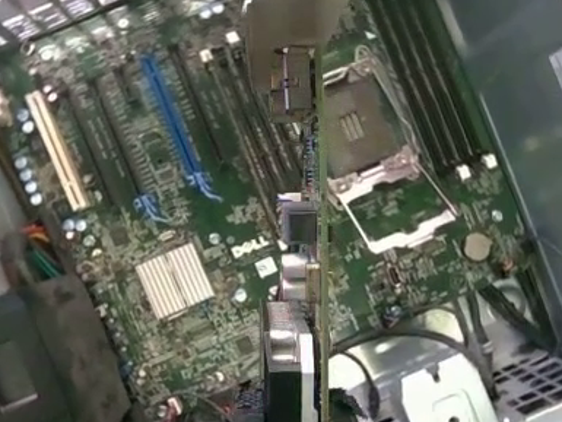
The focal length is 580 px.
Operator: Find the depth of the point at (377, 373).
Robot: About 0.426 metres.
Operator: Depth reading at the point at (0, 173)?
Robot: About 0.391 metres.
Operator: What's the distance from my viewpoint to the green motherboard @ (168, 229)?
Robot: About 0.405 metres.
